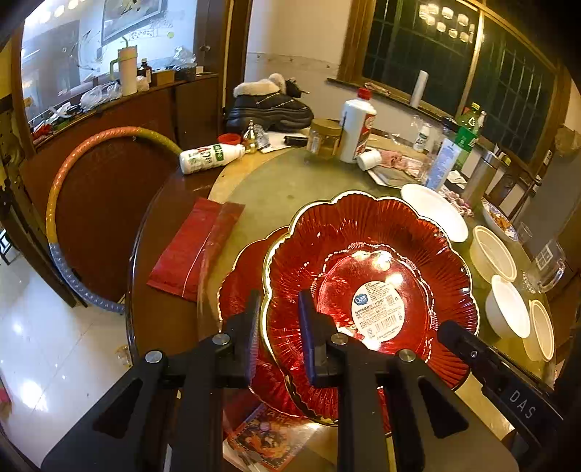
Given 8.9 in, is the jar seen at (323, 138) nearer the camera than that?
No.
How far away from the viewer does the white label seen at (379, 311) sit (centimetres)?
13.6 cm.
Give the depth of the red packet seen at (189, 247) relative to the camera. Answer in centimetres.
29.2 cm.
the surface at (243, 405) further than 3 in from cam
Yes.
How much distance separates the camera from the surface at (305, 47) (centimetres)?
122.2 cm.
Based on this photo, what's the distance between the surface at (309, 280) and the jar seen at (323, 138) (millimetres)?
403 mm.
